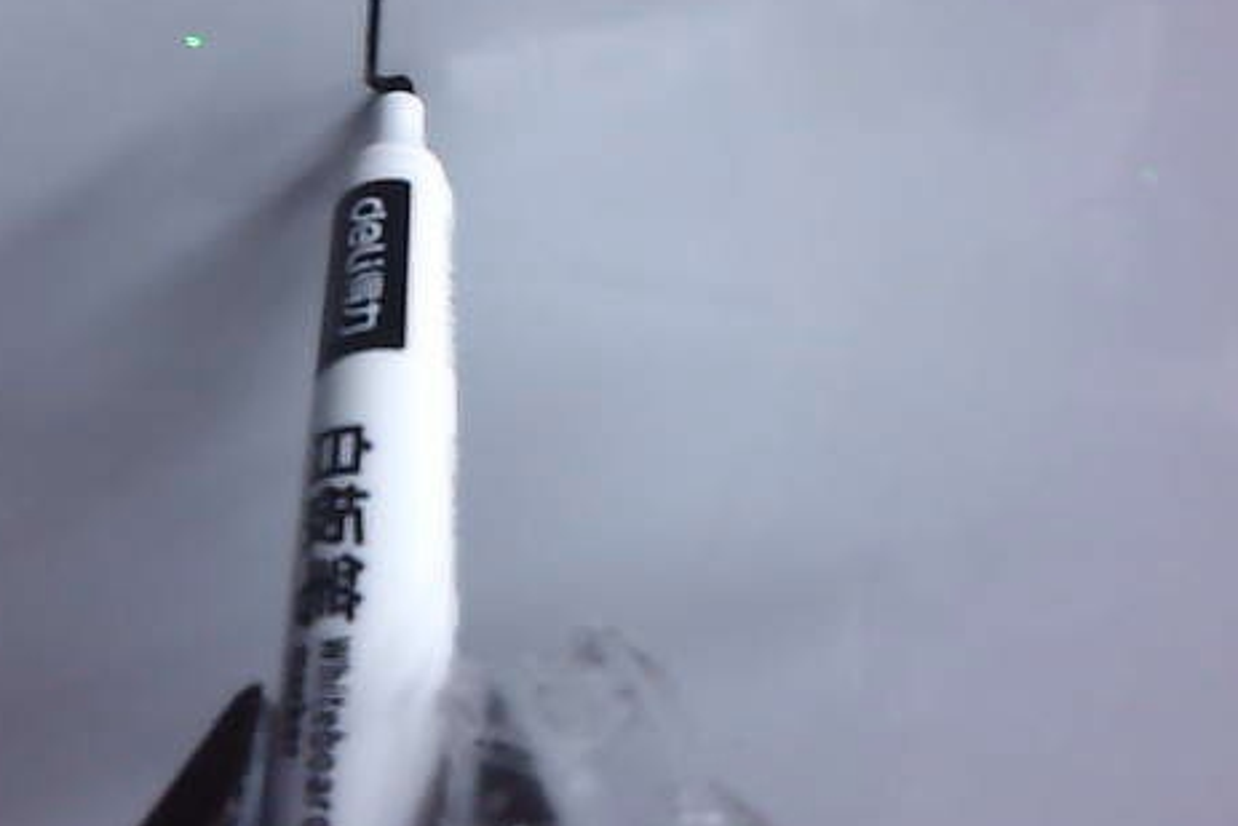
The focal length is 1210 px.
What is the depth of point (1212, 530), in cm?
16.3
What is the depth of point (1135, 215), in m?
0.146
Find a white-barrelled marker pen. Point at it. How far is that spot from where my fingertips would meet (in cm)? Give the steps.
Where the fingertips would meet: pixel (374, 710), depth ≈ 9.6 cm
White-barrelled marker pen: pixel (367, 482), depth ≈ 10.7 cm
Forward = object depth − fingertip depth = 10.7 − 9.6 = 1.1 cm
Right of the fingertips ≈ -0.2 cm
Down from the fingertips ≈ -1.6 cm
Straight-line distance = √(forward² + right² + down²) = √(1.1² + (-0.2)² + (-1.6)²) = 2.0 cm
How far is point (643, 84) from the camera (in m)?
0.151
